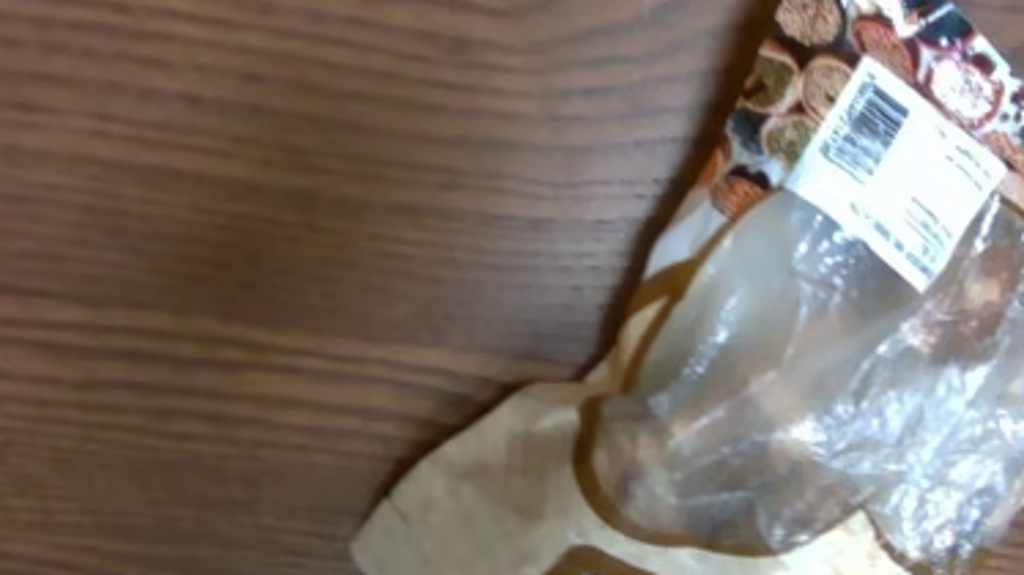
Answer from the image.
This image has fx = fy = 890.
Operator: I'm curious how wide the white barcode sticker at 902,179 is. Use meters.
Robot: 0.046
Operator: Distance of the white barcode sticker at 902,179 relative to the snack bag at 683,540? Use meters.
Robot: 0.105
